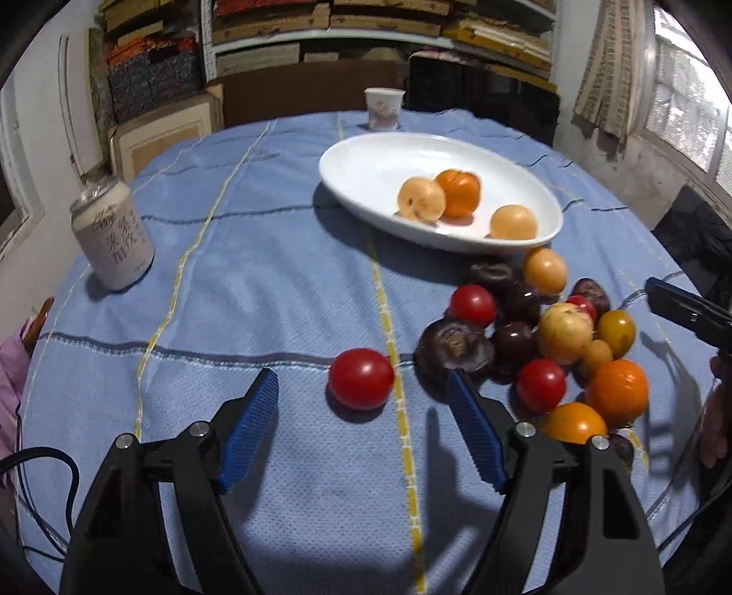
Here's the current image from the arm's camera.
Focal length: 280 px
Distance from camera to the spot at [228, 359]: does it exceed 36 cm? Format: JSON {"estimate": false}
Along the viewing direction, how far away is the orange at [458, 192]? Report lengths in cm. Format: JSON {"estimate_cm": 21.5}
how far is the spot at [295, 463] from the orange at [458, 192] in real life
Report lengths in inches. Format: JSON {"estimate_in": 8.9}
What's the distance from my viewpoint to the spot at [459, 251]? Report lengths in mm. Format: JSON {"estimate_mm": 191}
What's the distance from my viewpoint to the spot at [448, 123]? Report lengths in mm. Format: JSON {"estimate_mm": 527}
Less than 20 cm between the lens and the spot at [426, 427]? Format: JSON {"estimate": true}
